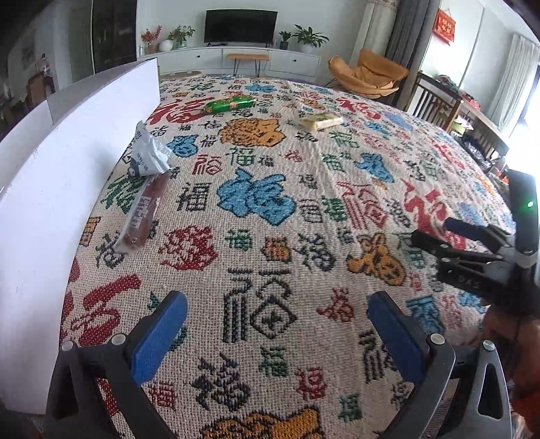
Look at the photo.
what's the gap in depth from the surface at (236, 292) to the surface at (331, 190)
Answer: ~8.0 cm
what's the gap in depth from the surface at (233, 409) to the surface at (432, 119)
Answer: ~144.0 cm
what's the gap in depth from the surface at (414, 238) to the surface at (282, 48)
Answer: ~190.8 cm
